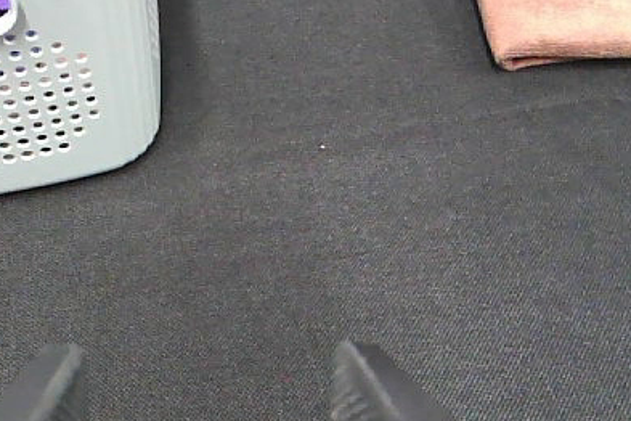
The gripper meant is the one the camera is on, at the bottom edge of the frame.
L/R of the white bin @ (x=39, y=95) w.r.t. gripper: Left
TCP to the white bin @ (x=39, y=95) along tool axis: 296 mm
